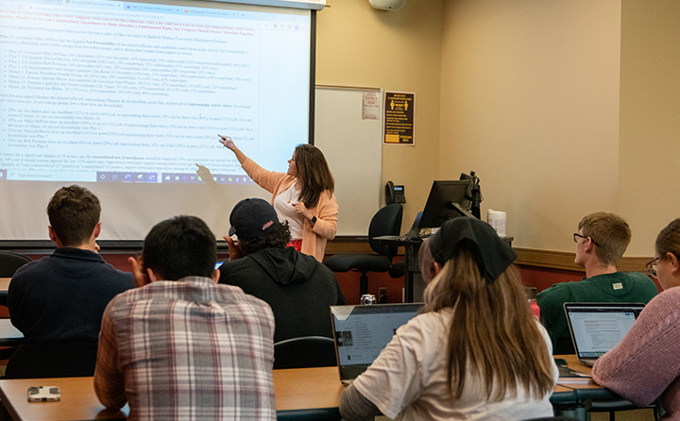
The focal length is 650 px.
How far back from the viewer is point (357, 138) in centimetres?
566

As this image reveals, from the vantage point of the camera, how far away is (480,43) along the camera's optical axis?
17.6ft

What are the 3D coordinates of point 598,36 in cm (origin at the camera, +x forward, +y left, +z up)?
(414, -165, 111)

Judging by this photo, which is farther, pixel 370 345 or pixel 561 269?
pixel 561 269

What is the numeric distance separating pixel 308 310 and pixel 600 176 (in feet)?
8.49

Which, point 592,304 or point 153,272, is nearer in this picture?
point 153,272

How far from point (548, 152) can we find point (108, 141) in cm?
315

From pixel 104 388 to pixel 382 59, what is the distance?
184 inches

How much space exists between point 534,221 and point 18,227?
371 cm

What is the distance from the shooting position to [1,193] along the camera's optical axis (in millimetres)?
4547

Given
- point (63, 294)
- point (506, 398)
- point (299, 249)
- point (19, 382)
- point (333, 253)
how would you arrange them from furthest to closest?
point (333, 253), point (299, 249), point (63, 294), point (19, 382), point (506, 398)

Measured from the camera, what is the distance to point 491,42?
5.21 meters

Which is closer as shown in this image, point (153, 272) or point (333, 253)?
point (153, 272)

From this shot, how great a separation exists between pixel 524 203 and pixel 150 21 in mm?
3079

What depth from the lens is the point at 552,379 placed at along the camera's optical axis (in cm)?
143

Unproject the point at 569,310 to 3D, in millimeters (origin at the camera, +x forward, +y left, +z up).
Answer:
(2127, -753, -328)

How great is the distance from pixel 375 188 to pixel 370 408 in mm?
4318

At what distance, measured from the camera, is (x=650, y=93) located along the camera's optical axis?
401cm

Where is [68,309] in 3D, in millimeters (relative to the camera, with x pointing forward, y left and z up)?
(2064, 867, -315)

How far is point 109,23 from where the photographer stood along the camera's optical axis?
4660 mm

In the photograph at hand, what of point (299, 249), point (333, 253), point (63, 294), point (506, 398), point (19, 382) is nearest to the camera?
point (506, 398)

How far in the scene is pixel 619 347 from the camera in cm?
186

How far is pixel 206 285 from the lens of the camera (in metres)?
1.43
